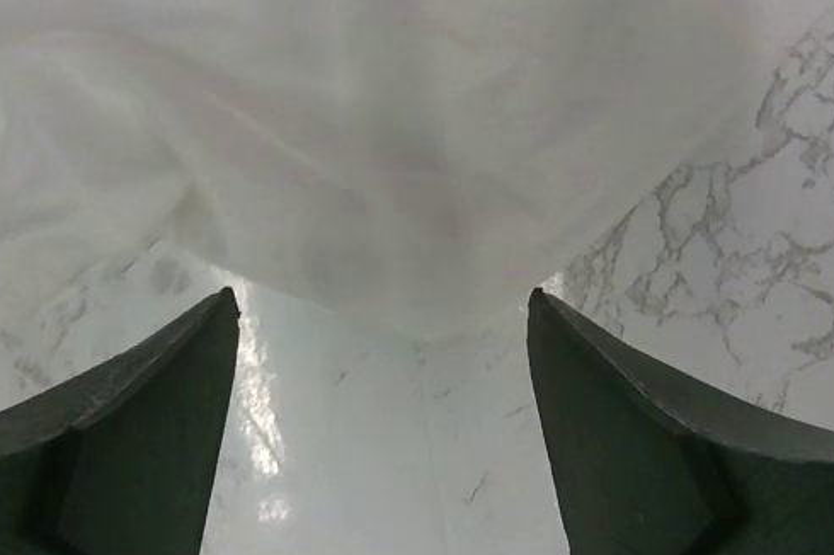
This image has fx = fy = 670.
<question>Is the gripper lined up with the white cloth located at (394, 116) to within 3 centimetres?</question>
<answer>Yep</answer>
<question>How far does the arm still need to advance before the fingertips are even with the white cloth located at (394, 116)?</question>
<answer>About 8.8 centimetres</answer>
